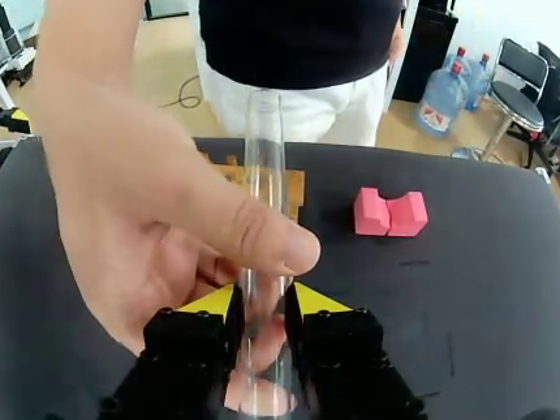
pixel <434, 145> distance from lens = 1479 millimeters
pixel <418, 35> observed depth = 1232 millimeters
farther object (pixel <339, 157> | pixel <420, 330>) = Pixel <339, 157>
pixel <332, 185> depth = 358 millimeters
